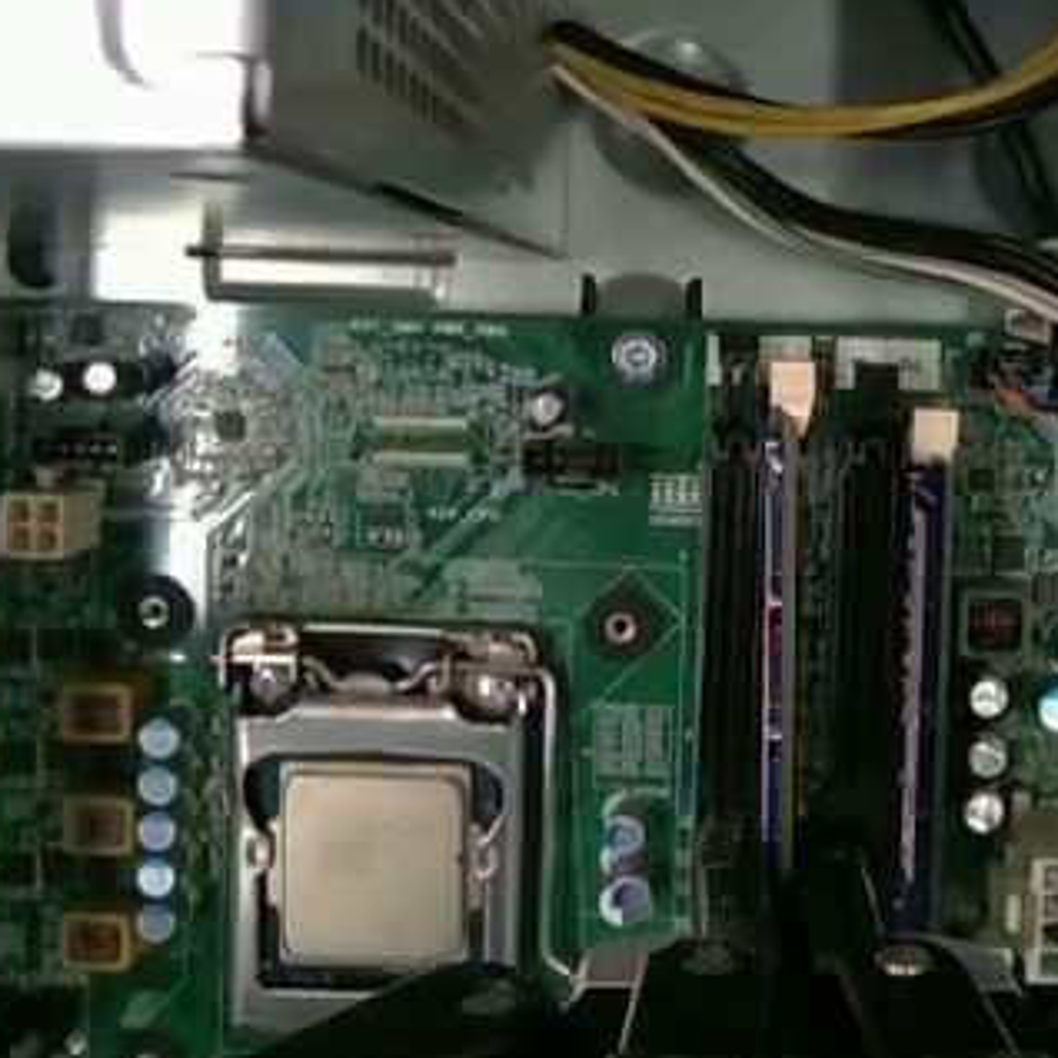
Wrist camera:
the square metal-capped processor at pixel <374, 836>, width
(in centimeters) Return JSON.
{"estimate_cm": 3.1}
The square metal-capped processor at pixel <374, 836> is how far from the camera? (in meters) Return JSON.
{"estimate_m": 0.206}
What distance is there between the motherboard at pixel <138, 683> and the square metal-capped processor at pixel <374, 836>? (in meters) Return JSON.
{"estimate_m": 0.044}
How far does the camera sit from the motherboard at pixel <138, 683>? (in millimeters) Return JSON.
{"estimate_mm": 207}
